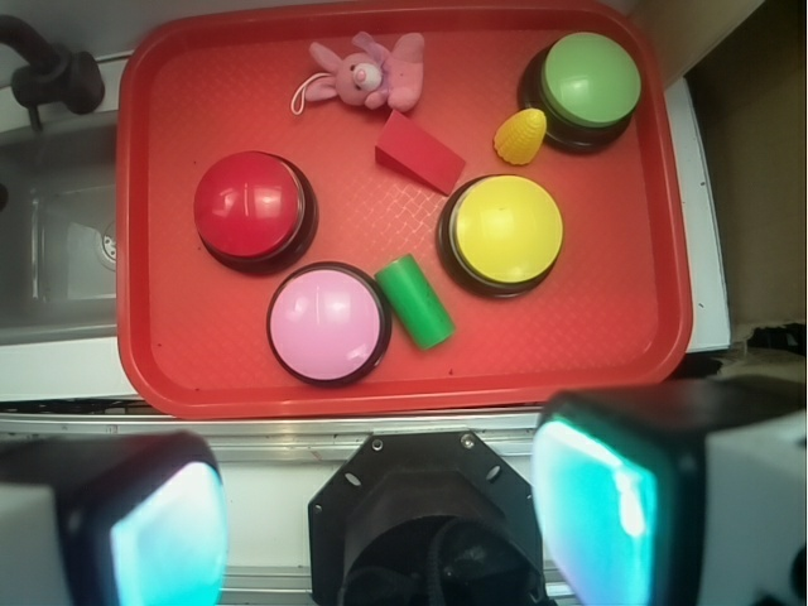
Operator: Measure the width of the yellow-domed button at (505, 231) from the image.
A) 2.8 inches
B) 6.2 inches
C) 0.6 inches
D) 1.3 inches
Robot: A) 2.8 inches
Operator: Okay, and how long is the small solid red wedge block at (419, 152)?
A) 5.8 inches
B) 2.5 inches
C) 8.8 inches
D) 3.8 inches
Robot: B) 2.5 inches
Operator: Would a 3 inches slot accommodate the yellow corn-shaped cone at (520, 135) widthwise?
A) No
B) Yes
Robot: B) Yes
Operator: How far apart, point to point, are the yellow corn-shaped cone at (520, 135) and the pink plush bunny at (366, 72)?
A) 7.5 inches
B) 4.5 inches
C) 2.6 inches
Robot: B) 4.5 inches
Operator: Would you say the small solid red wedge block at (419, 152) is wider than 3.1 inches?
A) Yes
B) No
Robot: B) No
